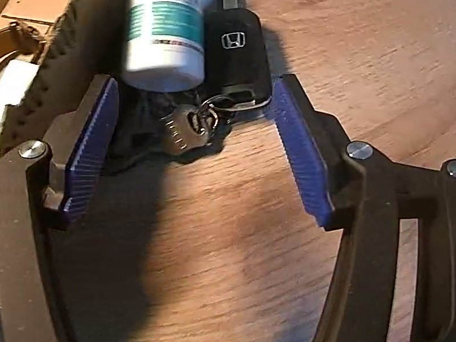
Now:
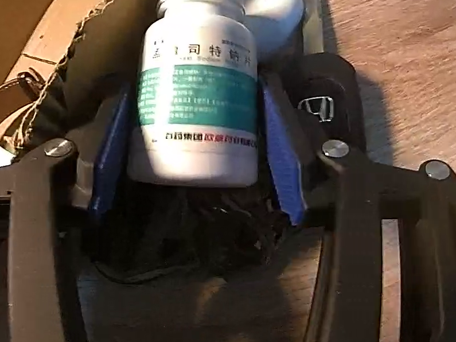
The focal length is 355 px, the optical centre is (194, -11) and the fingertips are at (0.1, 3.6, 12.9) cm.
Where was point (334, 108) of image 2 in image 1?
[246, 39]
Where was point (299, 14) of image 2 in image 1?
out of view
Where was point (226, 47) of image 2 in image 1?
out of view
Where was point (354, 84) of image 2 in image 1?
[260, 30]
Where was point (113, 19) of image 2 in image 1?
out of view
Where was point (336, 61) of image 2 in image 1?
[249, 14]
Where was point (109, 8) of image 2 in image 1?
out of view
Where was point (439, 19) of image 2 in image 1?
out of view
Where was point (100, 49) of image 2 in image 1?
[86, 7]
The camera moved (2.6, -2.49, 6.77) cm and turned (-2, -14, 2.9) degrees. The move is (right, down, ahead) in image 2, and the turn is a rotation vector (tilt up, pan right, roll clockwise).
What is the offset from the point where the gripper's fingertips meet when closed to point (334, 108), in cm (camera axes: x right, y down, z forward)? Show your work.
Match in image 1: (246, 39)
Lens distortion: too large to triangulate
Estimated depth ≈ 11.6 cm
Right of the camera ≈ 5.1 cm
Down from the camera ≈ 4.3 cm
From the fingertips = (right, down, depth) − fingertips = (5.1, 4.3, 11.6) − (0.1, 3.6, 12.9) = (5.0, 0.7, -1.3) cm
Between the fingers? maybe
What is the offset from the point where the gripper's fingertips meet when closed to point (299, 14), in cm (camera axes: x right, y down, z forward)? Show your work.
Match in image 1: out of view, so can't triangulate
Estimated depth ≈ 15.5 cm
Right of the camera ≈ 4.8 cm
Down from the camera ≈ 1.1 cm
From the fingertips = (right, down, depth) − fingertips = (4.8, 1.1, 15.5) − (0.1, 3.6, 12.9) = (4.7, -2.5, 2.6) cm
Between the fingers? no
